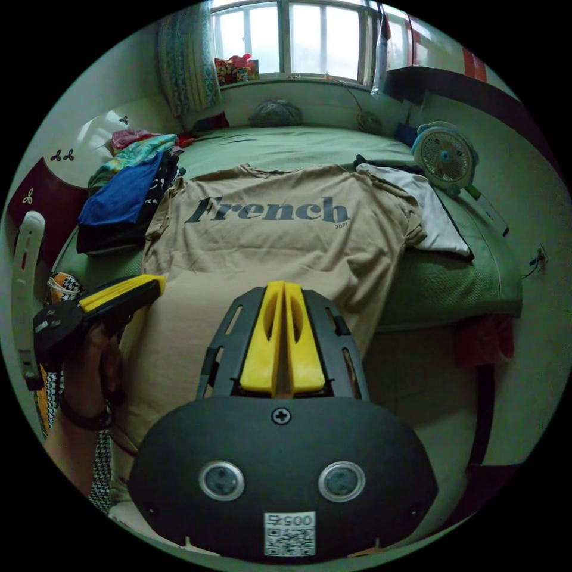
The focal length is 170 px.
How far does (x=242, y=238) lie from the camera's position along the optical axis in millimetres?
346

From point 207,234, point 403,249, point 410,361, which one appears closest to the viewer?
point 403,249

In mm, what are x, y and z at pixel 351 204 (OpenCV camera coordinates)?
(164, -222, 380)

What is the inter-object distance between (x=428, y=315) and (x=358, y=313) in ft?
0.71

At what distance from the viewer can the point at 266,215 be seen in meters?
0.38

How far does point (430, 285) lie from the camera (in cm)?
29.5

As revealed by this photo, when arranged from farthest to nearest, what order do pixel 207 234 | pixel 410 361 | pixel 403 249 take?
pixel 410 361, pixel 207 234, pixel 403 249

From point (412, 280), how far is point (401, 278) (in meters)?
0.03

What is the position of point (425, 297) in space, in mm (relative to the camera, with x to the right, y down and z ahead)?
(308, 13, 299)

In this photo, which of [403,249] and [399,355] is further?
[399,355]

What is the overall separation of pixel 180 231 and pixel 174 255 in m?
0.08

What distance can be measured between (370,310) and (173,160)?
2.705ft

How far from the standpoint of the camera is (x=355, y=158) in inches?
22.33

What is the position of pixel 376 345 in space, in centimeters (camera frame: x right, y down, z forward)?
(44.5, 27.1, 74.5)

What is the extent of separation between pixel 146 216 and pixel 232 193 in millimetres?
276

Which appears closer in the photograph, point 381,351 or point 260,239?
point 260,239

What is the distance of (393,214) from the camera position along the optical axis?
1.001 ft

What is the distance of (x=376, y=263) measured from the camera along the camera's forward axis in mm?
287

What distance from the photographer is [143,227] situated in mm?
359

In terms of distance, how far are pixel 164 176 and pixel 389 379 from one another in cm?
126.9

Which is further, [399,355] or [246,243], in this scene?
[399,355]

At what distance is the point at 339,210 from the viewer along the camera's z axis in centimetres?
37.5

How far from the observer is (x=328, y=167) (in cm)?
45.5
